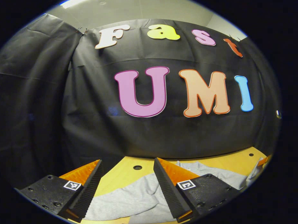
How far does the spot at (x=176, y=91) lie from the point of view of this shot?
I'd estimate 55.1 cm.
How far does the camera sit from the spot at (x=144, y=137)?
The spot at (x=144, y=137) sits about 60.5 cm away.
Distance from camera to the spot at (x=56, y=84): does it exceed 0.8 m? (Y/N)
N
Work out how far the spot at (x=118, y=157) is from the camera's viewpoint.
63.0 cm or so.
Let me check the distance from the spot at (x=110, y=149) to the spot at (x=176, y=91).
That's roughly 58.1 cm.
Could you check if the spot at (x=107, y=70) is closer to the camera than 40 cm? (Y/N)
N
